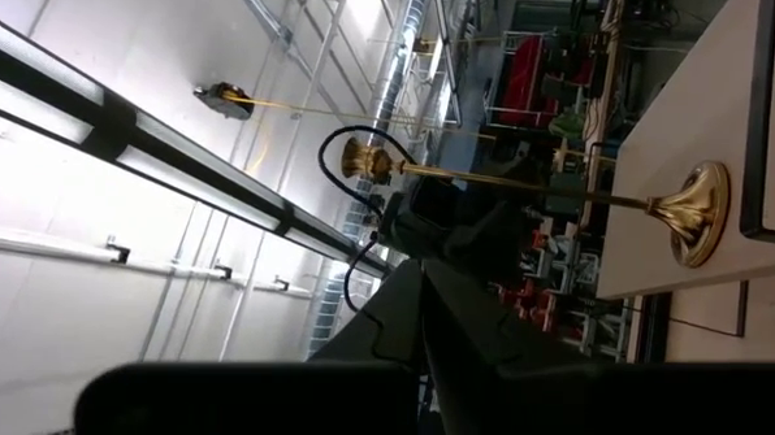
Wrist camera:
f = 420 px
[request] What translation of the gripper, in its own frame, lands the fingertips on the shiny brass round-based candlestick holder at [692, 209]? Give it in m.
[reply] 0.188 to the right, 0.041 down, 0.150 forward
